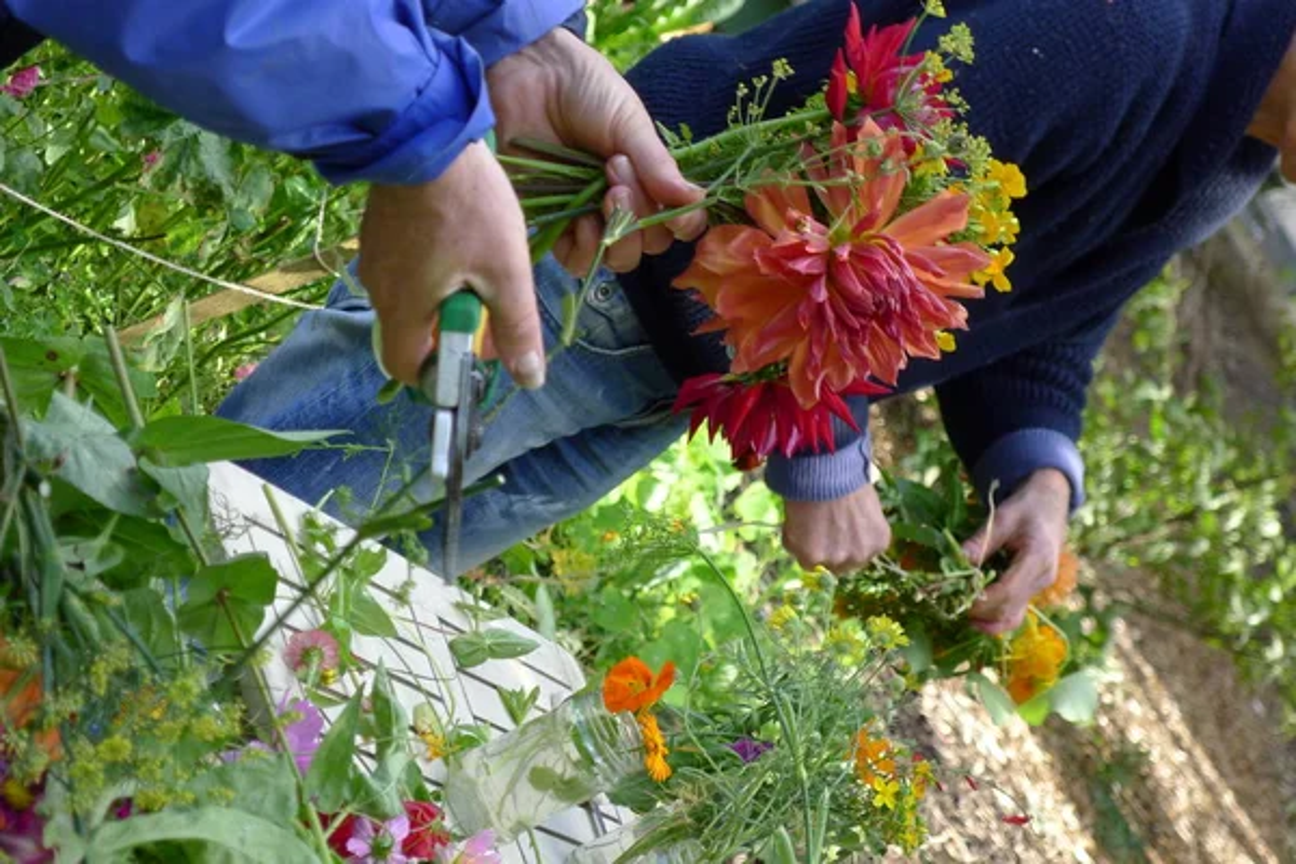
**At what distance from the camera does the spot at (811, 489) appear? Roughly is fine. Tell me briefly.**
Somewhere near 2.0 meters.

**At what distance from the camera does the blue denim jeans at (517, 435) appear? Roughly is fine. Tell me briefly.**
Somewhere near 1.9 meters.

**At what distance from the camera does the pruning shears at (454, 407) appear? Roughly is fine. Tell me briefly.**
Somewhere near 1.3 meters.

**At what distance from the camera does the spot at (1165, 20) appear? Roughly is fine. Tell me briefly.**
Somewhere near 1.8 meters.

